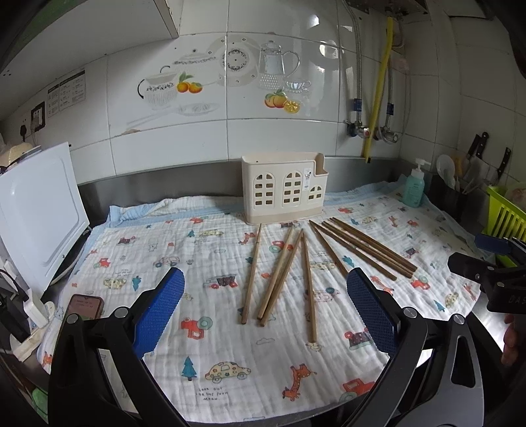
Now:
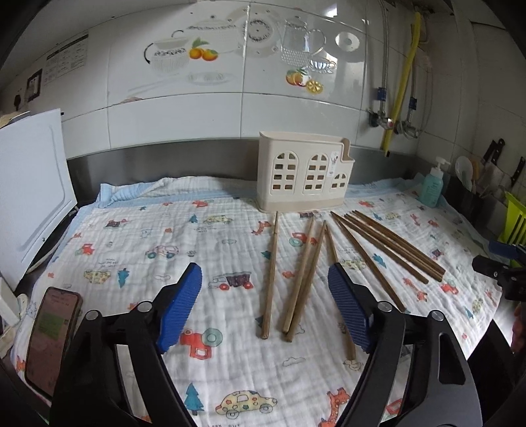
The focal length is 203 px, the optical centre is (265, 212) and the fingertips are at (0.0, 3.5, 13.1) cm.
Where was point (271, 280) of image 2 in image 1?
[251, 280]
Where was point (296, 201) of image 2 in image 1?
[277, 213]
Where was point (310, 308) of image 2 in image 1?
[282, 301]
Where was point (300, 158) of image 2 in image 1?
[276, 177]
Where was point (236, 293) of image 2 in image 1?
[223, 291]
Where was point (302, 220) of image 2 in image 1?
[283, 230]
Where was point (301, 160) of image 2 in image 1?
[277, 179]
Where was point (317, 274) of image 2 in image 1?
[290, 274]
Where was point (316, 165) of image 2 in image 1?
[291, 182]
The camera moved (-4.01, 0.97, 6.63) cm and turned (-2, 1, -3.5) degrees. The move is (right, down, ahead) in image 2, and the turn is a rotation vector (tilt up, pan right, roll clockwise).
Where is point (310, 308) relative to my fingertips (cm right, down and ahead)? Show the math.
Match in image 1: (282, 301)
Lens distortion: too large to triangulate
Depth ≈ 20.9 cm
Right of the camera ≈ 5.2 cm
Down from the camera ≈ 10.9 cm
From the fingertips = (right, down, depth) - fingertips = (5.2, 10.9, 20.9) - (0.0, 3.5, 13.1) = (5.2, 7.4, 7.8) cm
Between the fingers? no
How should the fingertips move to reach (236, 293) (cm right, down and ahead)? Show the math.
Match in image 1: (223, 291)
Lens distortion: small
Corrected for the turn = (223, 291) rotated by (2, -1, 3.5) degrees = (215, 280)
Parallax in x = 215 - 236 = -21 px
Pixels from centre = 215 - 265 = -50 px
Depth = (focal length × move right - pixels from centre × move ahead) / parallax = (203 × (-4.01) - (-50) × 6.63) / (-21) = (-814.03 - (-331.5)) / (-21) = -482.53 / (-21) = 23.0 cm
Right of the camera ≈ -3.5 cm
Down from the camera ≈ 9.8 cm
From the fingertips = (right, down, depth) - fingertips = (-3.5, 9.8, 23.0) - (0.0, 3.5, 13.1) = (-3.5, 6.3, 9.9) cm
Between the fingers? no
